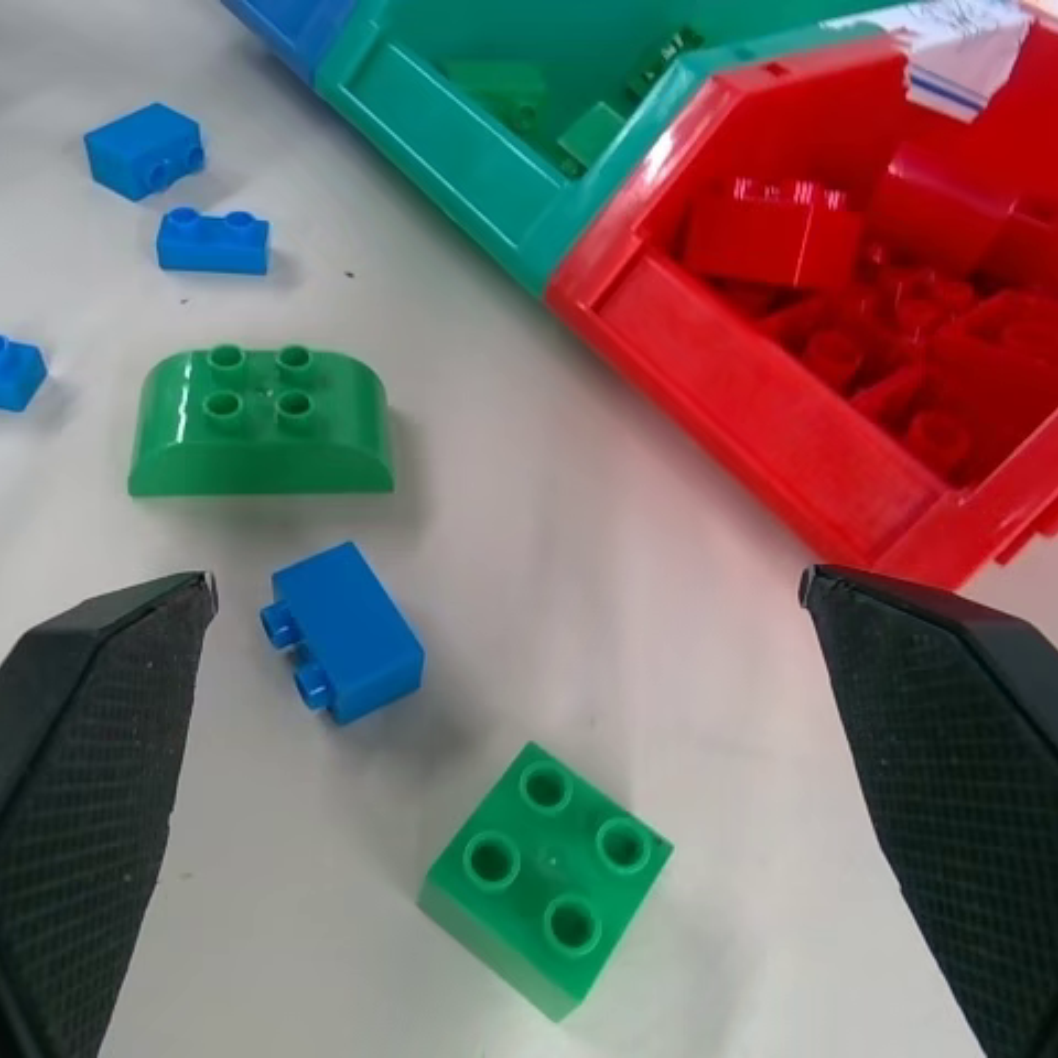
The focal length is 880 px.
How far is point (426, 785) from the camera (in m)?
0.175
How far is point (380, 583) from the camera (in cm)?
18.2
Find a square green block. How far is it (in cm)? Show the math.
Location: (547, 876)
Opposite edges: (484, 962), (609, 800)
Size in the image = √((609 − 484)² + (962 − 800)²) = 205 px
True size ≈ 3.5 cm
Distance = focal length × true size / size in the image = 880 × 3.5 / 205 = 15.0 cm
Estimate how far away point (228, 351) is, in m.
0.212
